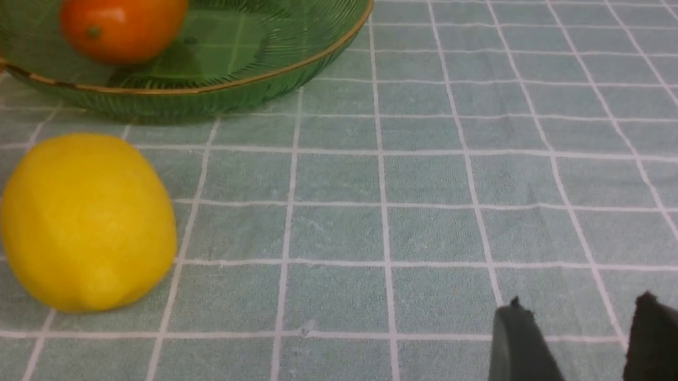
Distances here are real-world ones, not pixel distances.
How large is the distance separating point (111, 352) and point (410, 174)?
0.570 feet

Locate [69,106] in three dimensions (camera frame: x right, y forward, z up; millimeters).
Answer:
(-165, 375, 51)

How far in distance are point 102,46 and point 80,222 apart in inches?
7.20

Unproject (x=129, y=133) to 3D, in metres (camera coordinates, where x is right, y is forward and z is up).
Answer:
(-0.122, 0.355, 0.033)

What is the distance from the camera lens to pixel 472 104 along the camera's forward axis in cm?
38.4

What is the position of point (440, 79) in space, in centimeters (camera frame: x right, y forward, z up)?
(6.8, 40.6, 7.5)

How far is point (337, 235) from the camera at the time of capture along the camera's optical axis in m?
0.295

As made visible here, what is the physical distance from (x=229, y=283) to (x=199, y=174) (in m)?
0.080

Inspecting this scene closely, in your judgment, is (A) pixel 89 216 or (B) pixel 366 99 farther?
(B) pixel 366 99

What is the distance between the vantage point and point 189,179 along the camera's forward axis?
1.069ft

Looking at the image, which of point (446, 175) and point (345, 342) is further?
point (446, 175)

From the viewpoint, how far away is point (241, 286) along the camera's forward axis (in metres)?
0.271

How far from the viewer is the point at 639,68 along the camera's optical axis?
417 mm

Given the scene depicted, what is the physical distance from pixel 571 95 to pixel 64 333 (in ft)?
1.061

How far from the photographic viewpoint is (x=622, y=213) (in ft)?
1.017

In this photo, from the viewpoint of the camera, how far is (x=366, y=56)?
42.9cm

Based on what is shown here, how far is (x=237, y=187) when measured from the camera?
321 millimetres

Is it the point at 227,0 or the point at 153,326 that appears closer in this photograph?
the point at 153,326

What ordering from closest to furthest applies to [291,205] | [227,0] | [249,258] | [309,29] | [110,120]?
[249,258]
[291,205]
[110,120]
[309,29]
[227,0]

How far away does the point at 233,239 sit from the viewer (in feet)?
0.962

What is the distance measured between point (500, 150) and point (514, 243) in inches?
2.88

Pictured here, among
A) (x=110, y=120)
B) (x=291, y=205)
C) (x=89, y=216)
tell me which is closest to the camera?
(x=89, y=216)

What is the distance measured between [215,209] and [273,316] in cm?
7.6
